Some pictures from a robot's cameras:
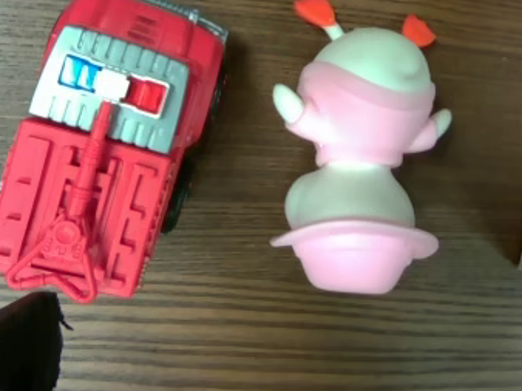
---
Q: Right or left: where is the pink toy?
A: right
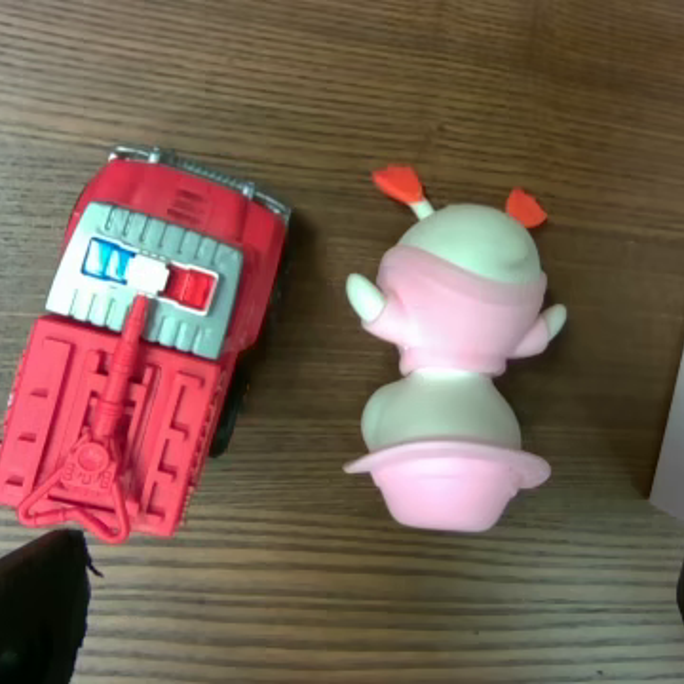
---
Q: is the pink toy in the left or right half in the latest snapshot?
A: right
